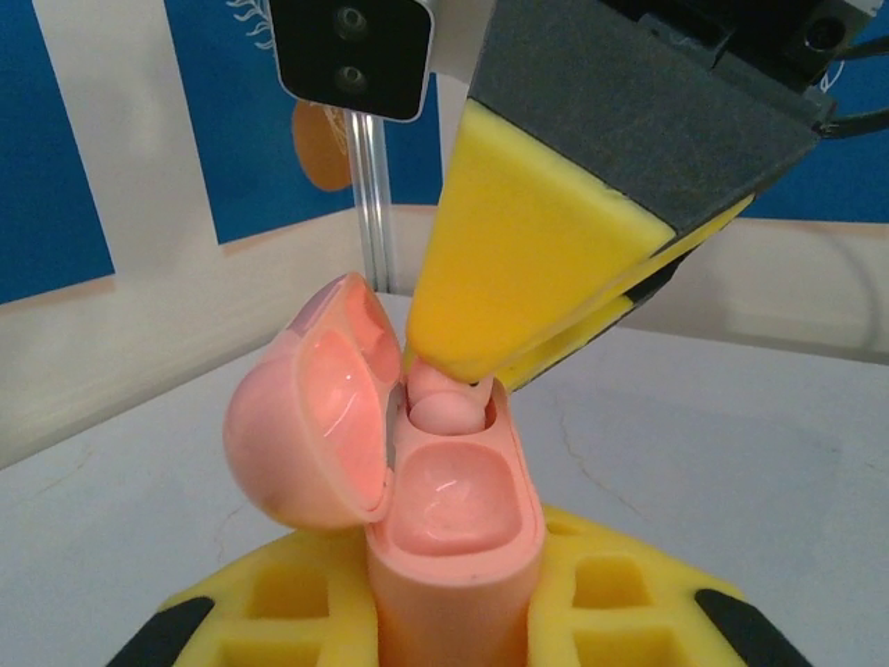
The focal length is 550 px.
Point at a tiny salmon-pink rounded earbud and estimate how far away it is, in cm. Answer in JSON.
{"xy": [445, 413], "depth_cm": 8.4}
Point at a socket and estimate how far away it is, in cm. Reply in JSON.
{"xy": [452, 500], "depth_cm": 7.0}
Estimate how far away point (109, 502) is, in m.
0.411
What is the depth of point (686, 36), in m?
0.095
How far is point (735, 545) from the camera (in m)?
0.331
